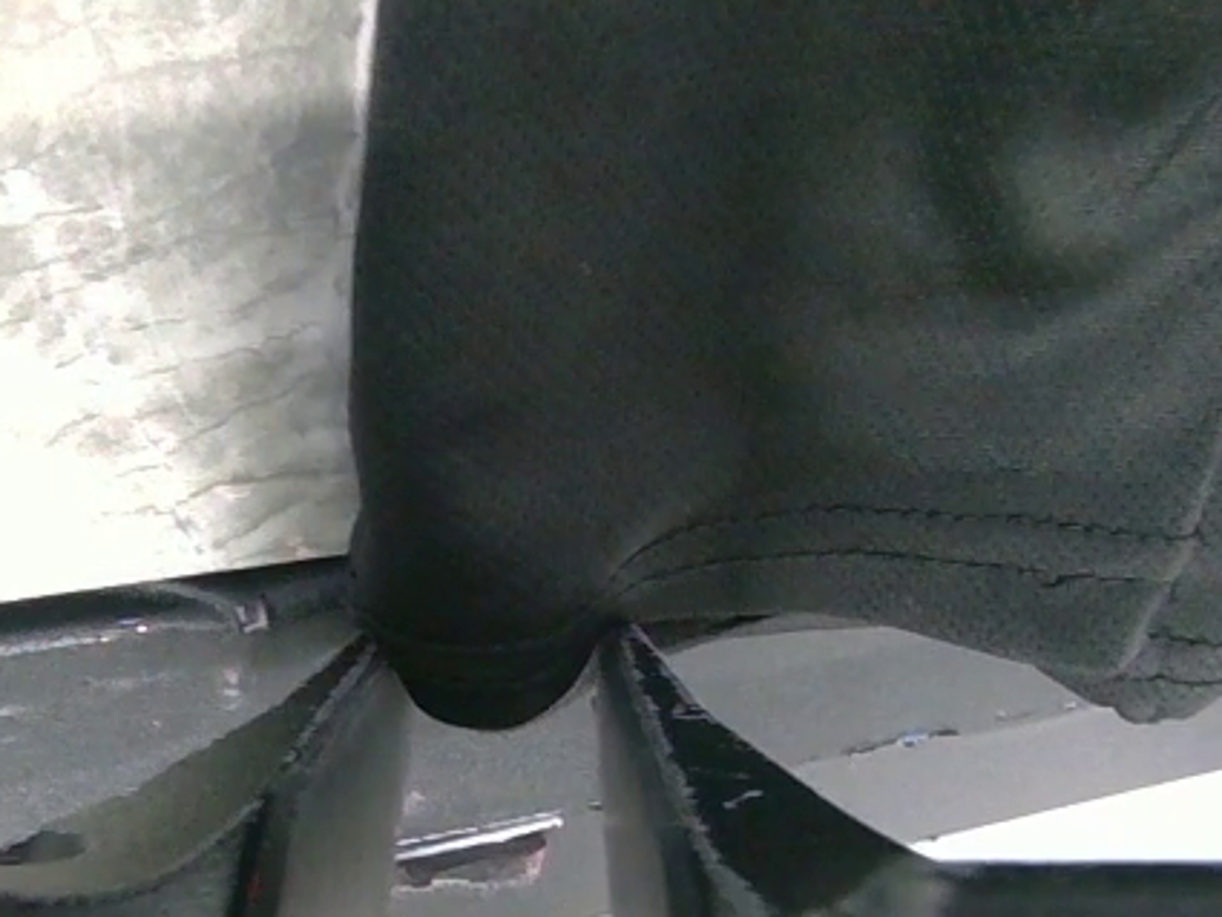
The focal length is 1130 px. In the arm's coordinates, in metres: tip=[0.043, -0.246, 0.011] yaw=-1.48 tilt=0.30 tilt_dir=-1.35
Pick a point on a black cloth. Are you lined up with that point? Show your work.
Black cloth: at (915, 219)
Going straight down, the gripper lands at: (500, 641)
Error right in the image: about 0.043 m
Error up in the image: about 0.058 m
Image right, in the arm's axes = (cos(yaw), sin(yaw)) = (cos(-1.48), sin(-1.48)) = (0.091, -0.996)
Image up, in the arm's axes = (-sin(yaw), cos(yaw)) = (0.996, 0.091)
Move = error right * image right + error up * image up = 0.043 * (0.091, -0.996) + 0.058 * (0.996, 0.091) = (0.062, -0.038) m
Target = tip + move = (0.043, -0.246) + (0.062, -0.038) = (0.105, -0.284) m
Distance to move = sqrt(0.062^2 + (-0.038)^2) = 0.073 m
Lined up (within 0.02 m)? 0.073 >= 0.02, so no
